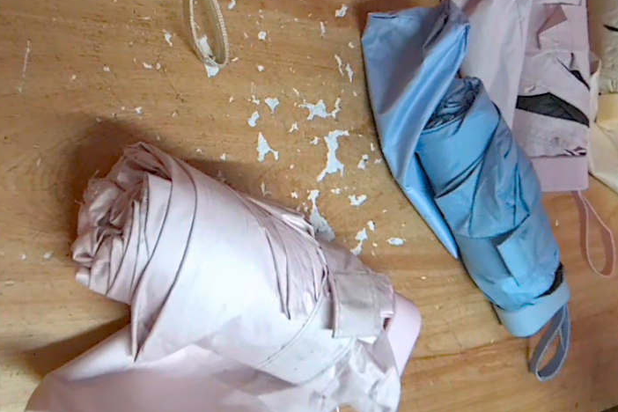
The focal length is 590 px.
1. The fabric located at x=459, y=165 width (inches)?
Around 2.7 in, I'd say.
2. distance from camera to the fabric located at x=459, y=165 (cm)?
About 35.1 cm.
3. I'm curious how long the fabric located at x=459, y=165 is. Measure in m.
Around 0.229 m, longest side.
